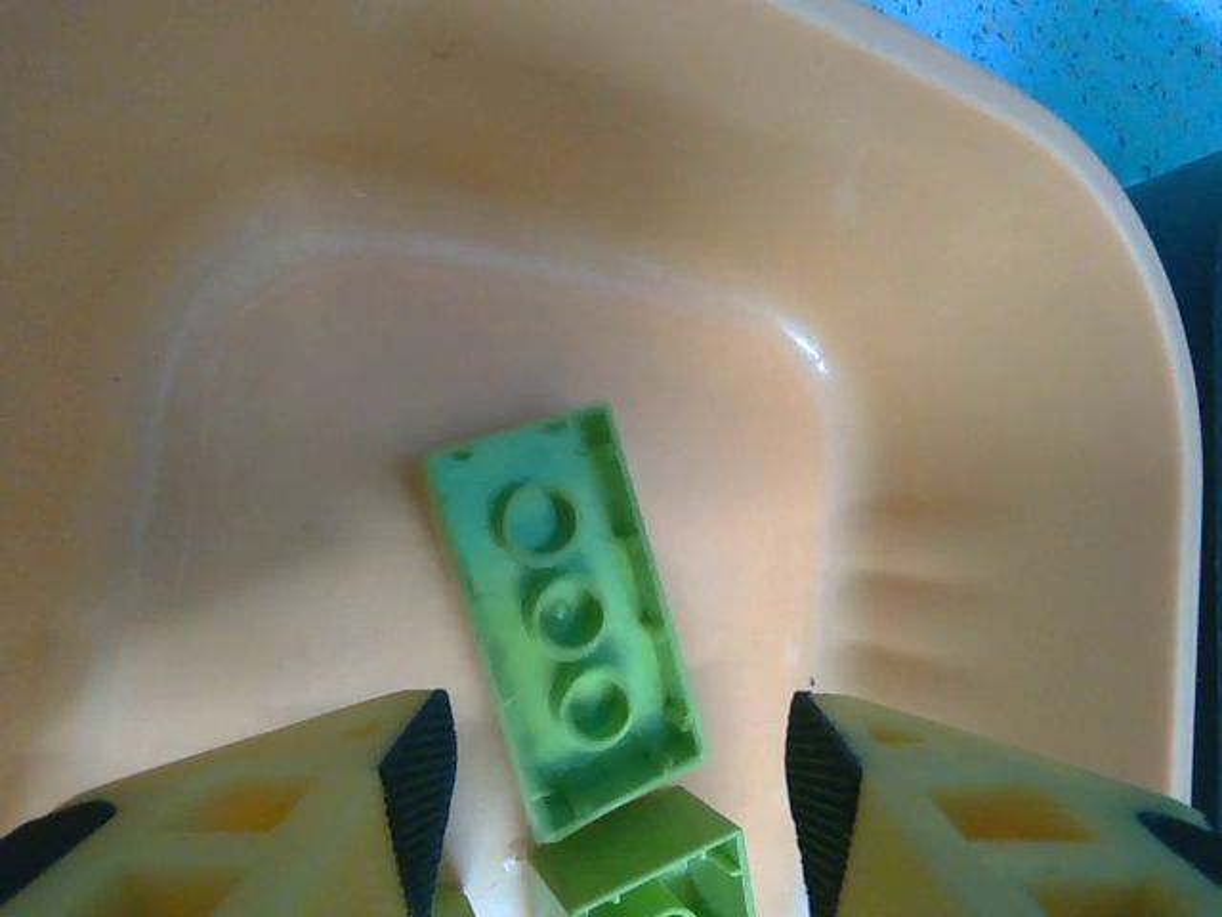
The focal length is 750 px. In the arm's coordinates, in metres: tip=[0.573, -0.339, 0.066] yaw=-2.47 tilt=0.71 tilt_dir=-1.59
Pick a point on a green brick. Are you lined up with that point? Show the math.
Green brick: pixel (564, 612)
Where the gripper would land if lowered vertically: (536, 680)
Error right in the image ≈ 0.004 m
Error up in the image ≈ 0.010 m
Image right, in the arm's axes = (cos(yaw), sin(yaw)) = (cos(-2.47), sin(-2.47)) = (-0.783, -0.622)
Image up, in the arm's axes = (-sin(yaw), cos(yaw)) = (0.622, -0.783)
Move = error right × image right + error up × image up = 0.004 × (-0.783, -0.622) + 0.010 × (0.622, -0.783) = (0.003, -0.010) m
Target = tip + move = (0.573, -0.339) + (0.003, -0.010) = (0.576, -0.349) m
Length of the move = √(0.003² + (-0.010)²) = 0.010 m
Lined up (within 0.02 m)? 0.010 < 0.02, so yes
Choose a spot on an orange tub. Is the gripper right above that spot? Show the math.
Orange tub: pixel (993, 383)
Where the gripper would land if lowered vertically: (536, 680)
Error right in the image ≈ 0.079 m
Error up in the image ≈ 0.050 m
Image right, in the arm's axes = (cos(yaw), sin(yaw)) = (cos(-2.47), sin(-2.47)) = (-0.783, -0.622)
Image up, in the arm's axes = (-sin(yaw), cos(yaw)) = (0.622, -0.783)
Move = error right × image right + error up × image up = 0.079 × (-0.783, -0.622) + 0.050 × (0.622, -0.783) = (-0.031, -0.088) m
Target = tip + move = (0.573, -0.339) + (-0.031, -0.088) = (0.542, -0.427) m
Length of the move = √((-0.031)² + (-0.088)²) = 0.093 m
Lined up (within 0.02 m)? 0.093 ≥ 0.02, so no
